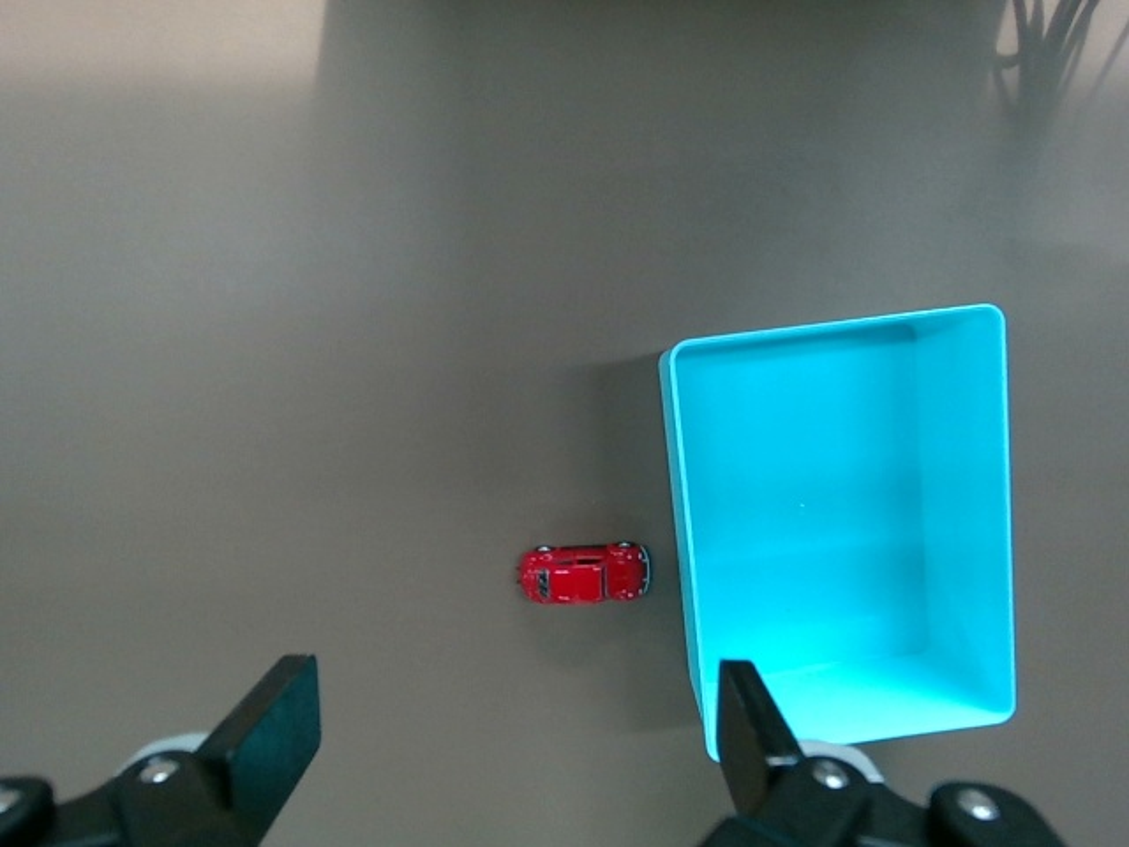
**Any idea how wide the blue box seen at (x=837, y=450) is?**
24.3 centimeters.

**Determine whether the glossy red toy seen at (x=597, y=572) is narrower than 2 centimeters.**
No.

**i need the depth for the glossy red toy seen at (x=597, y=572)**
54.7 centimeters.

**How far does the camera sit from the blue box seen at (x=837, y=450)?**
57.8 centimeters.

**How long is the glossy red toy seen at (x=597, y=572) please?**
10.6 centimeters.

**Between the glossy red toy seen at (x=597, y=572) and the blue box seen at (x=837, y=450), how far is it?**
22.9 centimeters.

